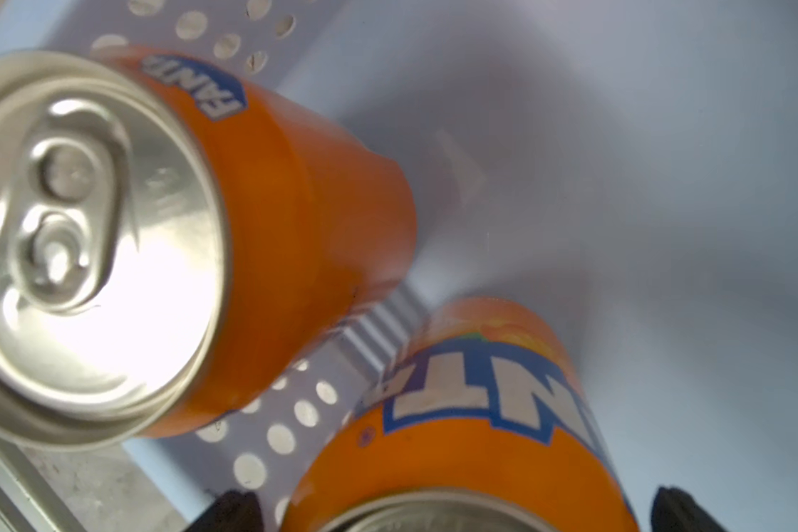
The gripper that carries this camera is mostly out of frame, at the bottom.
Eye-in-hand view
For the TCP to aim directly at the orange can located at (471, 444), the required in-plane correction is 0 cm to the right and 3 cm up.
